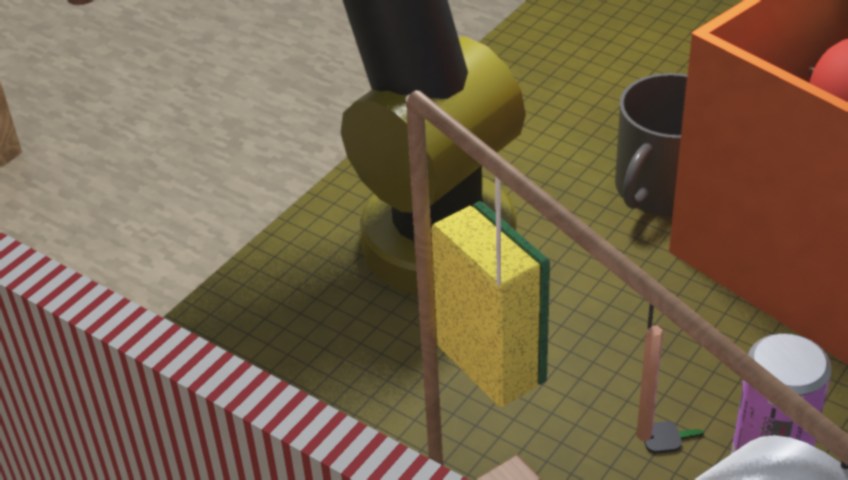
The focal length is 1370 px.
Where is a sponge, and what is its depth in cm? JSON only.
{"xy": [487, 310], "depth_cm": 73.4}
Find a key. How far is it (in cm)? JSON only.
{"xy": [668, 437], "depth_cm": 100.2}
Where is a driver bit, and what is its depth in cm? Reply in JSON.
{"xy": [649, 382], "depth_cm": 62.2}
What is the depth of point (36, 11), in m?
2.642
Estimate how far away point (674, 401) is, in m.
1.033
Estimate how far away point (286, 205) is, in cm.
218.1
